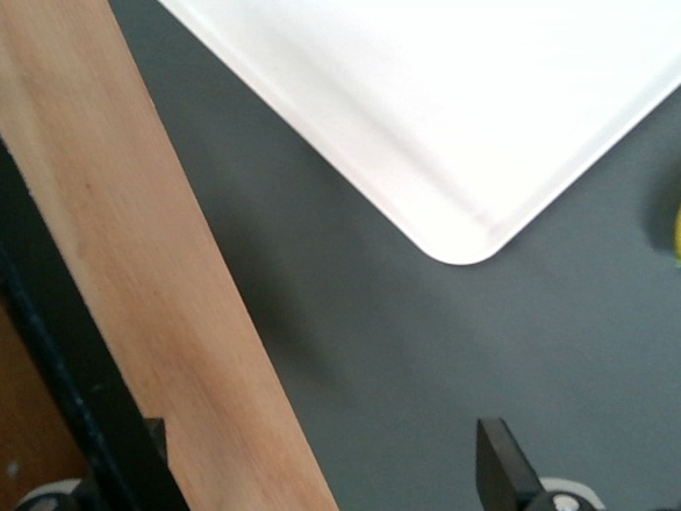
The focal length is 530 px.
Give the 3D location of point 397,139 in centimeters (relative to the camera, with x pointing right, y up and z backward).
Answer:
(3.7, 7.5, -33.5)

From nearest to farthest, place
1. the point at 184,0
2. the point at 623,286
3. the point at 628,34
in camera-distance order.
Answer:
the point at 628,34 < the point at 623,286 < the point at 184,0

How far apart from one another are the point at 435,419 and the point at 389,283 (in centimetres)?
11.3

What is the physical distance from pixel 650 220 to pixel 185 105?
31.9cm

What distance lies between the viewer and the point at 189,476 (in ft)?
0.53

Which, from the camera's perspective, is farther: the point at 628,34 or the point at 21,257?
the point at 628,34

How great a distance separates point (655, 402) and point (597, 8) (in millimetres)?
245

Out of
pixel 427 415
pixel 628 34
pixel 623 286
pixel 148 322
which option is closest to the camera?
pixel 148 322

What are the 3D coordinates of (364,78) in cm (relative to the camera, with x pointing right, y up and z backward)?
(1.6, 11.3, -33.0)

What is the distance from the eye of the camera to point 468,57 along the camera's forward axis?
305 mm

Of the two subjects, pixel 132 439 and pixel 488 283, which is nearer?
pixel 132 439

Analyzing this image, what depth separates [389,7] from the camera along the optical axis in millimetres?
312

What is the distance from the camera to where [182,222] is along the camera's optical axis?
19.5cm

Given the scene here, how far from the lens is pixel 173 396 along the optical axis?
166 mm

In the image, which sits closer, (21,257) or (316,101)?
(21,257)

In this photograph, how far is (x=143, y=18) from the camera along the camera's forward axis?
1.220ft

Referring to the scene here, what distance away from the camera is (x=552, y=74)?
0.960ft

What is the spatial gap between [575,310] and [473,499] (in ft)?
0.58

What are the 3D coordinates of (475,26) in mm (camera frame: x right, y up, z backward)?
(78, 133, -299)

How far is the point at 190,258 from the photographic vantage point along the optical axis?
193 millimetres

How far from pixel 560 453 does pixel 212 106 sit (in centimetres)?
35.0

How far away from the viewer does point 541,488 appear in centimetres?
10.5

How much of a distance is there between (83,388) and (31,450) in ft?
0.14
